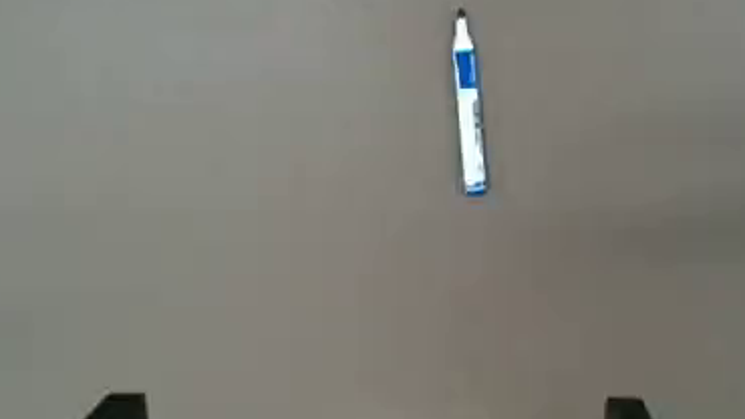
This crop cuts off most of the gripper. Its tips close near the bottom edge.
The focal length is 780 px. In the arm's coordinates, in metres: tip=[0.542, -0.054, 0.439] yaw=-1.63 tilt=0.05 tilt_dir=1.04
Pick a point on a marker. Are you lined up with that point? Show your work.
Marker: pixel (466, 55)
Spot straight below the gripper: (448, 163)
Gap right in the picture ~ 0.013 m
Gap up in the picture ~ 0.081 m
Picture right, in the arm's axes = (cos(yaw), sin(yaw)) = (cos(-1.63), sin(-1.63)) = (-0.059, -0.998)
Picture up, in the arm's axes = (-sin(yaw), cos(yaw)) = (0.998, -0.059)
Move = gap right * picture right + gap up * picture up = 0.013 * (-0.059, -0.998) + 0.081 * (0.998, -0.059) = (0.080, -0.018) m
Goal = tip + move = (0.542, -0.054) + (0.080, -0.018) = (0.622, -0.072) m
Distance to move = sqrt(0.080**2 + (-0.018)**2) = 0.082 m
Lined up (within 0.02 m)? 0.082 >= 0.02, so no
